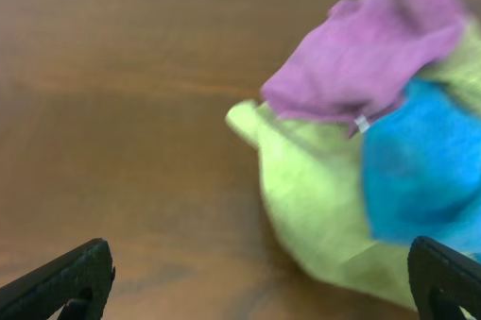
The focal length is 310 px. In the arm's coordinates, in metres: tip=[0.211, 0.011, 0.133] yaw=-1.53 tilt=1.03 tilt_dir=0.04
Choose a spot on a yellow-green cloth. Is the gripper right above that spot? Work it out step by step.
Yellow-green cloth: at (479, 75)
Going straight down, the gripper lands at: (254, 314)
Offset right in the image ≈ 0.166 m
Offset up in the image ≈ 0.151 m
Image right, in the arm's axes = (cos(yaw), sin(yaw)) = (cos(-1.53), sin(-1.53)) = (0.041, -0.999)
Image up, in the arm's axes = (-sin(yaw), cos(yaw)) = (0.999, 0.041)
Move = offset right * image right + offset up * image up = 0.166 * (0.041, -0.999) + 0.151 * (0.999, 0.041) = (0.158, -0.160) m
Target = tip + move = (0.211, 0.011) + (0.158, -0.160) = (0.369, -0.149) m
Length of the move = sqrt(0.158^2 + (-0.160)^2) = 0.225 m
Lined up (within 0.02 m)? 0.225 >= 0.02, so no
